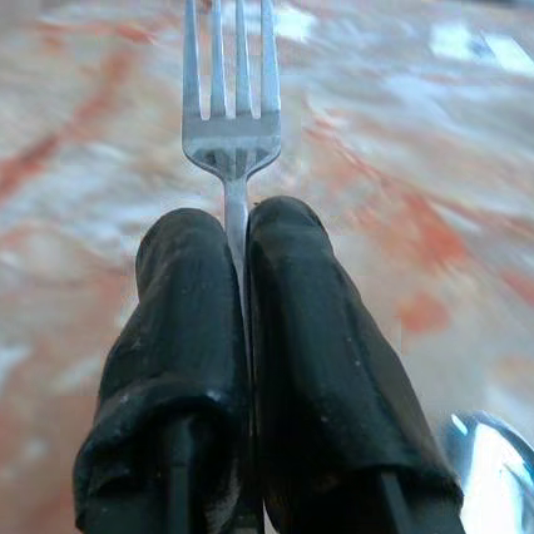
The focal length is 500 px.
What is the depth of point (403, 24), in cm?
55.5
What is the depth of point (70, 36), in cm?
45.1
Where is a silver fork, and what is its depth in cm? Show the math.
Position in the image: (236, 146)
Edge pixels: (186, 154), (277, 154)
Span in pixels = 277 - 186 = 91 px
Real span ≈ 2.2 cm
Depth = focal length × real span / span in pixels = 500 × 2.2 / 91 = 12.1 cm
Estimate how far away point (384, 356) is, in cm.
6.7
